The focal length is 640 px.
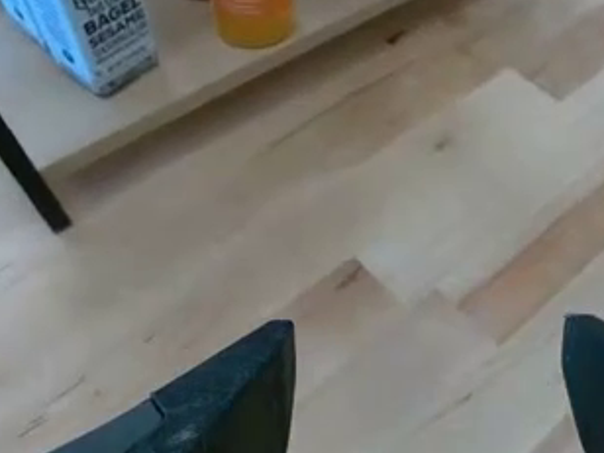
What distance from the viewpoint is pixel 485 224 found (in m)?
0.35

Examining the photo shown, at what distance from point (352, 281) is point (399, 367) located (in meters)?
0.05

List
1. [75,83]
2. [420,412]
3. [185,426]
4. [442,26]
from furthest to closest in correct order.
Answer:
[442,26], [75,83], [420,412], [185,426]

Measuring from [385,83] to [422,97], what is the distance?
27mm

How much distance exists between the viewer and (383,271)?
0.34 meters

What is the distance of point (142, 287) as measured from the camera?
0.34 metres

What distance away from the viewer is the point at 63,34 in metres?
0.32

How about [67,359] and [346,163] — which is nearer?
[67,359]

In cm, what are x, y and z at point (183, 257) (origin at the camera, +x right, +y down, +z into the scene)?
(-6.2, 1.7, 34.5)

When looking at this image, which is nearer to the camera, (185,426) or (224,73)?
(185,426)

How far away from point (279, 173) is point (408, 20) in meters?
0.17

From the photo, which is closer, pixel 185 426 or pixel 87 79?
pixel 185 426

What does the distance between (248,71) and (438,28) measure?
15.8cm

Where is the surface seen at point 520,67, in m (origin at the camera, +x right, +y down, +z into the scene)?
(0.149, -0.108, 0.420)

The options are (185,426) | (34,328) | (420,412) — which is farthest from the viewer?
(34,328)

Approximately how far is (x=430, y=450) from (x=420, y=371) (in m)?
0.04

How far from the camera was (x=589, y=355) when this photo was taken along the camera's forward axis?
0.09 metres

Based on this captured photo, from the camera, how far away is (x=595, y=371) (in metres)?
0.09

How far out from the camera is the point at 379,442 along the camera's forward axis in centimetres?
28.4

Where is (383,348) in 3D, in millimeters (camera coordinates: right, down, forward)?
(41, 60, 310)

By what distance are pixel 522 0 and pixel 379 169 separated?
198mm

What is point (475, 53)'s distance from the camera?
0.43m

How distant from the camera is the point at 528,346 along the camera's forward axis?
30.6 cm
